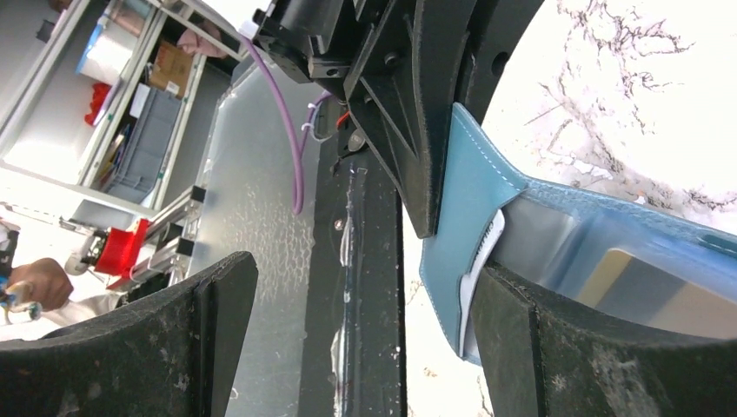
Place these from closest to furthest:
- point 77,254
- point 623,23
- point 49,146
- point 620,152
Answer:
point 620,152 < point 623,23 < point 77,254 < point 49,146

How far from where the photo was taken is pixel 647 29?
0.246 m

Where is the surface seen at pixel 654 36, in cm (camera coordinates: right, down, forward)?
(18.4, -11.3, 24.2)

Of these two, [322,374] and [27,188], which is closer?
[322,374]

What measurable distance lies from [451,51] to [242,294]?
113 millimetres

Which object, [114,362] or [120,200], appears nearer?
[114,362]

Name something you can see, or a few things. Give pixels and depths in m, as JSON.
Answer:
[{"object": "credit cards", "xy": [483, 256], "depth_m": 0.128}]

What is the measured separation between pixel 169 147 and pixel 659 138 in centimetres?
222.9

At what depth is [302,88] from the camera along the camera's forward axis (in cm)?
61.0

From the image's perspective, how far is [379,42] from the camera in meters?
0.150

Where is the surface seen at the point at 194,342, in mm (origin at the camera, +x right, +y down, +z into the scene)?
(-46, 34, 98)

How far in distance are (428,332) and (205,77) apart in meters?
2.548

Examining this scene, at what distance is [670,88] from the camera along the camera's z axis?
22.4cm

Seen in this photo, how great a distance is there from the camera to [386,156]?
18.5 centimetres

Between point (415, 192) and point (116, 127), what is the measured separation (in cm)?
223.5

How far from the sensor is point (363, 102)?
0.612ft

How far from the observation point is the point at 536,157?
10.70 inches

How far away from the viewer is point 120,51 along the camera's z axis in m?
2.126
